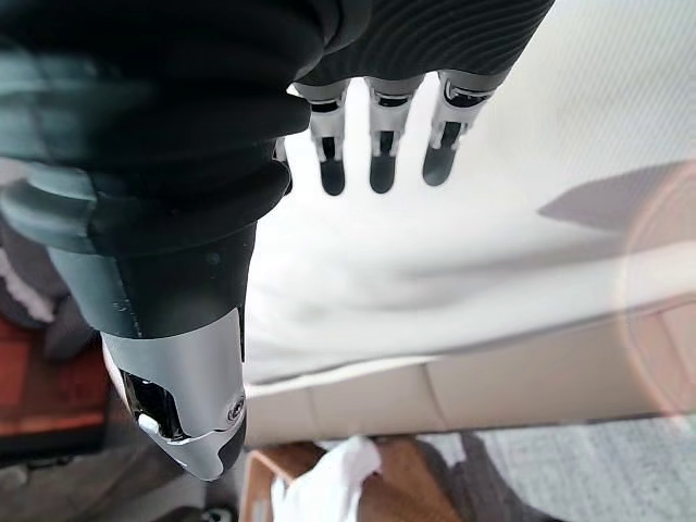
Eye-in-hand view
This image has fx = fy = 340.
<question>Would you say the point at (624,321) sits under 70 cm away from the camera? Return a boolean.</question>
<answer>True</answer>
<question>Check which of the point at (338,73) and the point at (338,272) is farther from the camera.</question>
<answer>The point at (338,272) is further away.</answer>
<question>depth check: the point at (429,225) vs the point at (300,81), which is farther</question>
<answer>The farther one is the point at (429,225).</answer>
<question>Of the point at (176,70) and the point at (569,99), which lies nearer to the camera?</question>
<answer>I'd say the point at (176,70).</answer>
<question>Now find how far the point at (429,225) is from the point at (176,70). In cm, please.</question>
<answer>Best guess: 25.3 cm.</answer>
